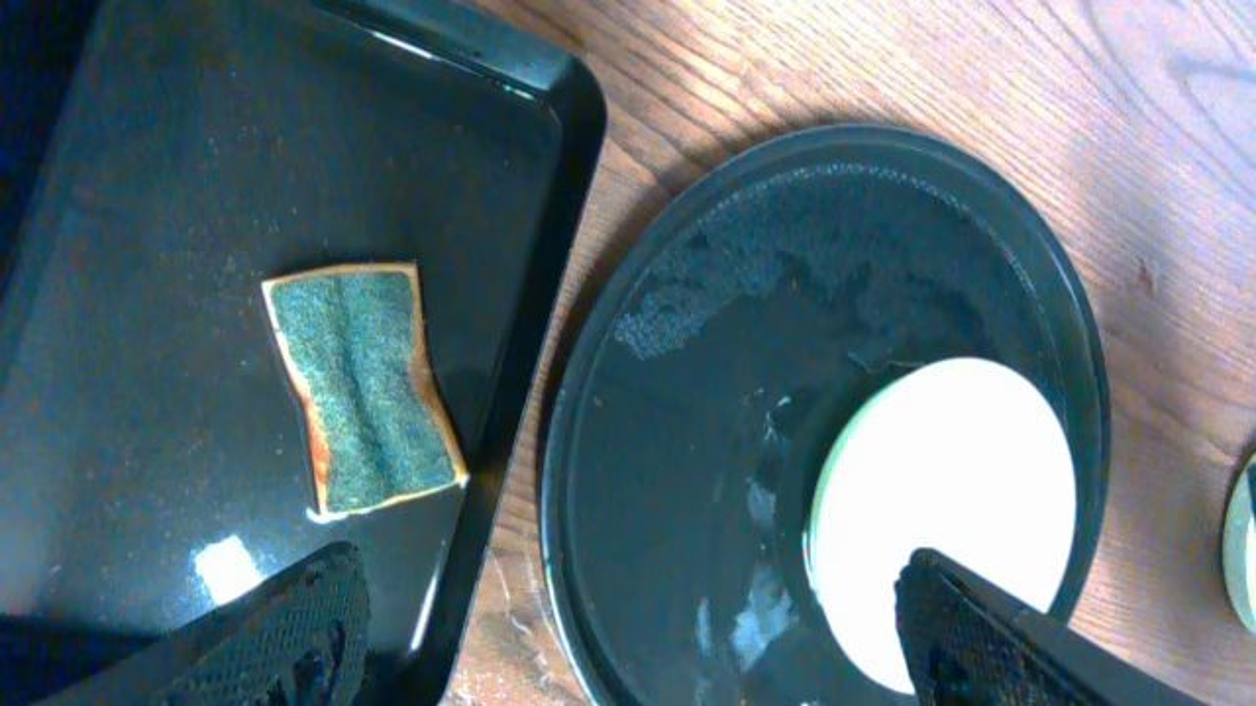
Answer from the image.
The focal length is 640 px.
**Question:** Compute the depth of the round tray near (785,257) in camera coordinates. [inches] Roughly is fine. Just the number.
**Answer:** 13

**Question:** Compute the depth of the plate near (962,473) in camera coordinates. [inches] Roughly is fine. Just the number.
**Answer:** 14

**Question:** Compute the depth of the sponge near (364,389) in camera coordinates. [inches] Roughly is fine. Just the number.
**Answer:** 9

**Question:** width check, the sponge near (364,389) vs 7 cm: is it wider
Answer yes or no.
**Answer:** no

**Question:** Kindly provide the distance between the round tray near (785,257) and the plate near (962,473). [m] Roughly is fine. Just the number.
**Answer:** 0.17

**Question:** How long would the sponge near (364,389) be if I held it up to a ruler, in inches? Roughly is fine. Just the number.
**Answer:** 4

